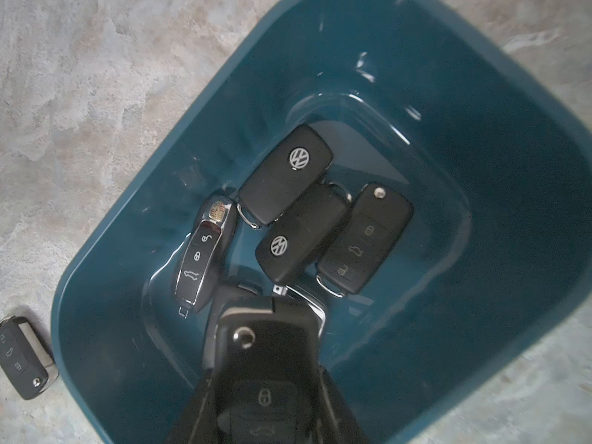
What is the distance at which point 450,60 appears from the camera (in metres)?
0.113

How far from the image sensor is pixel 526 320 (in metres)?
0.109

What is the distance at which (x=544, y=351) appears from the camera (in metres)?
0.169

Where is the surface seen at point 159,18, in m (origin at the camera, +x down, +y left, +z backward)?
(-0.154, 0.112, -0.195)

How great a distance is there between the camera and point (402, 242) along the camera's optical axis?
0.574 ft

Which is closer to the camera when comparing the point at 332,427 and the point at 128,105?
the point at 332,427

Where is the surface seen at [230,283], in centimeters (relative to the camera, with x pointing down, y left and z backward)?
(4.0, 4.7, -16.9)

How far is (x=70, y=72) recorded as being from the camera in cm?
19.9

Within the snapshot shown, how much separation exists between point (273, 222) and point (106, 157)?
0.528 ft

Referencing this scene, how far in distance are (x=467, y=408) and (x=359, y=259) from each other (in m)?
0.116

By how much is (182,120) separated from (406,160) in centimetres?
13.9

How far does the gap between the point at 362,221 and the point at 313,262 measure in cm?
4.0

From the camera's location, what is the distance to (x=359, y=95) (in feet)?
0.570

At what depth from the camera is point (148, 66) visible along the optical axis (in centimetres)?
19.5

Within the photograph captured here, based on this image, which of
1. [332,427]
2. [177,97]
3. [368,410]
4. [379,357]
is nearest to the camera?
[332,427]

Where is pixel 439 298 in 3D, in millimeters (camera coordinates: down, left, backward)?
(44, -86, -163)

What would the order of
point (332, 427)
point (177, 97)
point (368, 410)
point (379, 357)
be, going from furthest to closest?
point (177, 97), point (379, 357), point (368, 410), point (332, 427)

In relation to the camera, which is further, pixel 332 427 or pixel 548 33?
pixel 548 33

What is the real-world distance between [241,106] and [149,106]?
10.8cm

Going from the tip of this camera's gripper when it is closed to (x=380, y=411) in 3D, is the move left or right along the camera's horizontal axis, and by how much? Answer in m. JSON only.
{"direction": "right", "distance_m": 0.052}

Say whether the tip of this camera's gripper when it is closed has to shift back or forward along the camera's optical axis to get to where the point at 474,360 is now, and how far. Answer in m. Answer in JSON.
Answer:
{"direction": "forward", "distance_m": 0.019}

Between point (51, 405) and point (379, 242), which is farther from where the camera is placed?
point (51, 405)

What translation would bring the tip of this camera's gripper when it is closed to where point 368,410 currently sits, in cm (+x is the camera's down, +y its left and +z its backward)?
(3.4, -4.8, -3.5)

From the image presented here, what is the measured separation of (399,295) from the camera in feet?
0.572

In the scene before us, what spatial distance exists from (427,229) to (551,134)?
78mm

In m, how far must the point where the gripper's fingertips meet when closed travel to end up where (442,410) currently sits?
0.074

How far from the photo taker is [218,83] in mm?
117
